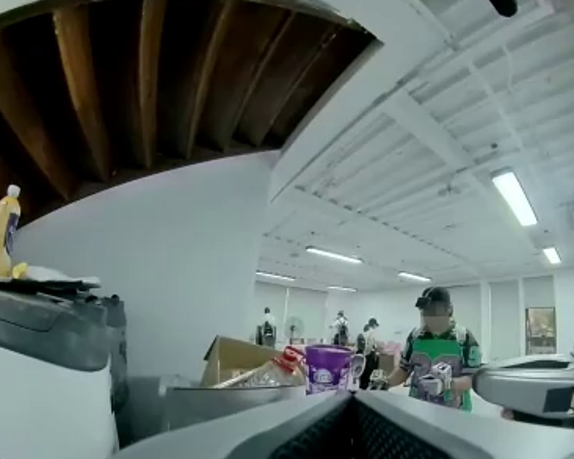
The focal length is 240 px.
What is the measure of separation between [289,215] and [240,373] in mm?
2686

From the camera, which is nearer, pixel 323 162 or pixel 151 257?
pixel 151 257

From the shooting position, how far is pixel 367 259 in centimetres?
461.9

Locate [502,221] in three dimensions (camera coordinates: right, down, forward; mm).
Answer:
(2795, -237, 2350)

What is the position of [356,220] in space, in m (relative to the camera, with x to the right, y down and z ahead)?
(0.970, -0.152, 3.261)

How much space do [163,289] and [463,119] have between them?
7.967 feet

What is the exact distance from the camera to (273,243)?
4.731m

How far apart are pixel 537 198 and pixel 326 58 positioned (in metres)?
2.602

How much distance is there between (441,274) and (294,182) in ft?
13.694

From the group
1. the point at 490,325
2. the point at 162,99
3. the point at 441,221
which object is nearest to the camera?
the point at 162,99

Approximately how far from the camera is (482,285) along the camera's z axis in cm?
418.8

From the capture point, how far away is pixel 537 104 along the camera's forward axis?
100.9 centimetres

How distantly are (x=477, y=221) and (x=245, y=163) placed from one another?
2.924 meters

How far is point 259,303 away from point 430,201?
4668 mm

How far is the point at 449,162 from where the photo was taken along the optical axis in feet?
5.329

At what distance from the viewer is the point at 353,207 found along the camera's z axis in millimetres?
3127

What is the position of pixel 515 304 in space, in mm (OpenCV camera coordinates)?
(4910, 1465, 3456)

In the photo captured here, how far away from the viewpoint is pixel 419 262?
4351mm

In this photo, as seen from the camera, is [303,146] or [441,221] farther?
[441,221]

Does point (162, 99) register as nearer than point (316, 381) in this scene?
No

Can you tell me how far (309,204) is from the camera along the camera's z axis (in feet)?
9.834

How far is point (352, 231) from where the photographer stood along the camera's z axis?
3.674 meters

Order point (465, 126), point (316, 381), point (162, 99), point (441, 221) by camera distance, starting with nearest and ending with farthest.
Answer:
point (316, 381) → point (162, 99) → point (465, 126) → point (441, 221)
